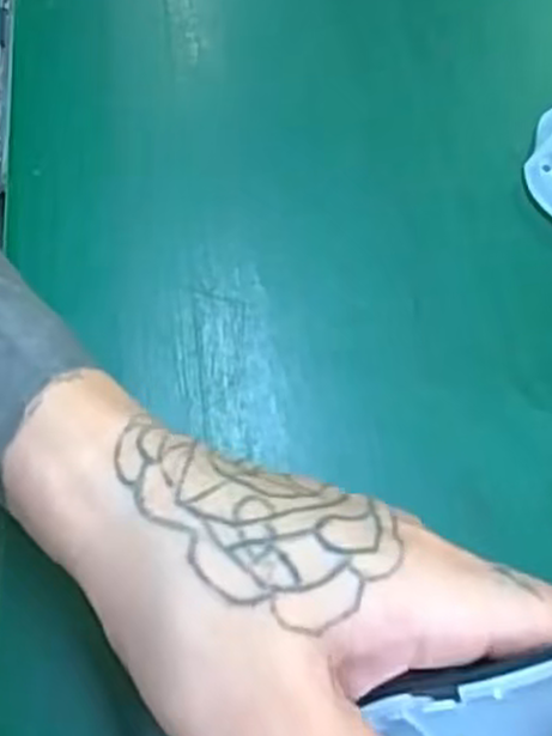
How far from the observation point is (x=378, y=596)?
7.68 inches

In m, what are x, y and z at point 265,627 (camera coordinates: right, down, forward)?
(-0.003, 0.051, 0.188)

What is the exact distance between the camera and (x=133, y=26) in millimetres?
364

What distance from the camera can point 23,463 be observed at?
204 millimetres

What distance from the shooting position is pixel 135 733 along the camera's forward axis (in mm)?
259

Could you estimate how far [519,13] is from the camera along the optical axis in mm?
383

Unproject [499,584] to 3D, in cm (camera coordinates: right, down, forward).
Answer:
(4.9, 4.6, 21.0)

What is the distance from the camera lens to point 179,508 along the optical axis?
0.650 feet

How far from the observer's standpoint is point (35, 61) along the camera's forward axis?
0.369 meters

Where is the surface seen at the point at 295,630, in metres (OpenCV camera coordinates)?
(0.003, 0.051, 0.189)

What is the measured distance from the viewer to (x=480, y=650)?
0.206m

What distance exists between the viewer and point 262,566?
0.193m
